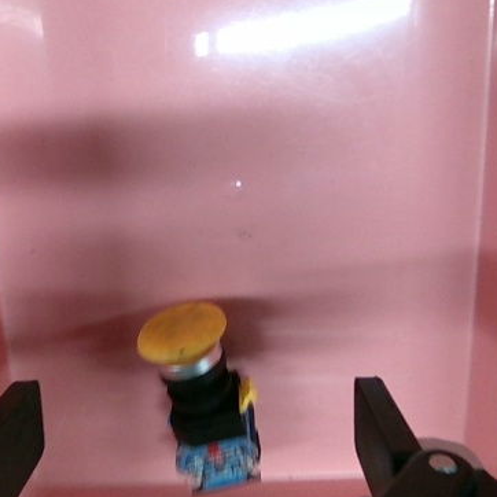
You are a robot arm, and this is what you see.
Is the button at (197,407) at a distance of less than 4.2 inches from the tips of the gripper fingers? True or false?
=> true
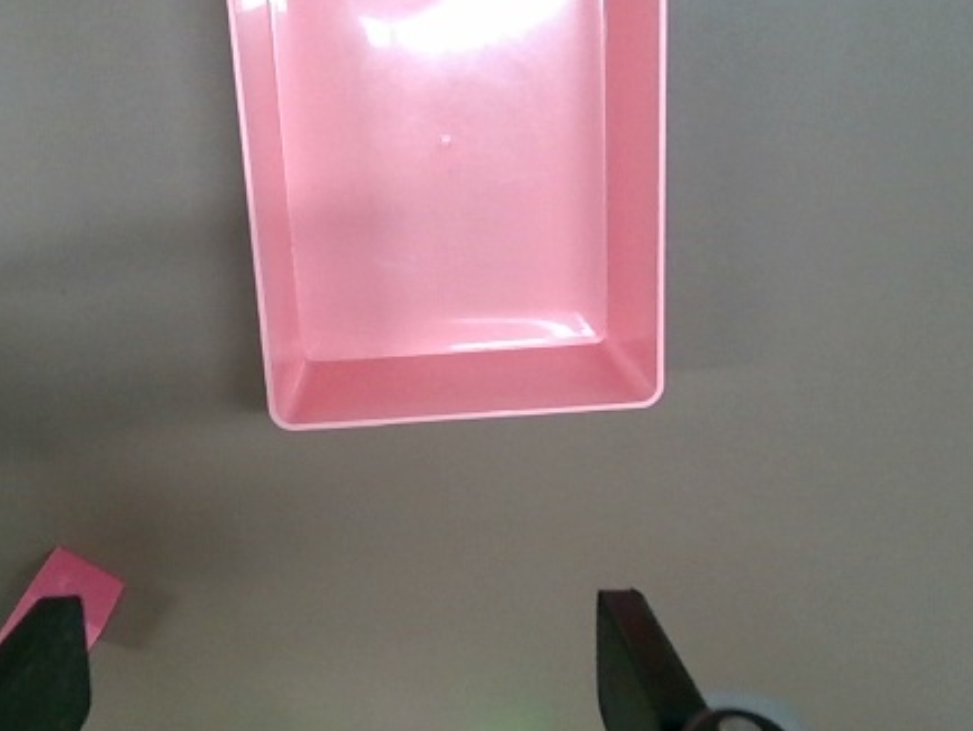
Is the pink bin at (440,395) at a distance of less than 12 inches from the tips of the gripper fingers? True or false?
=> false
